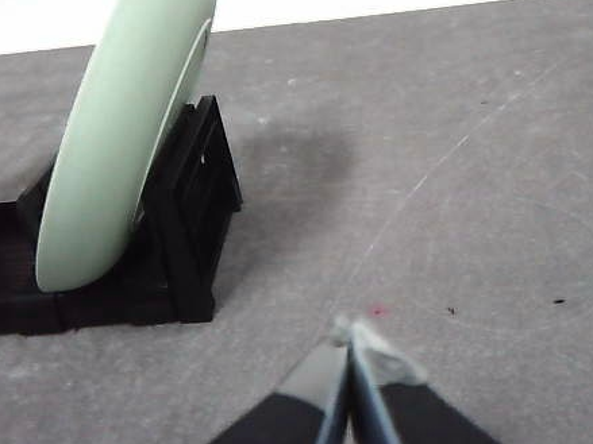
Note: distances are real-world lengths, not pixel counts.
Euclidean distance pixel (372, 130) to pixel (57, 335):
266 millimeters
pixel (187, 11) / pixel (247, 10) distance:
509 millimeters
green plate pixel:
(124, 127)
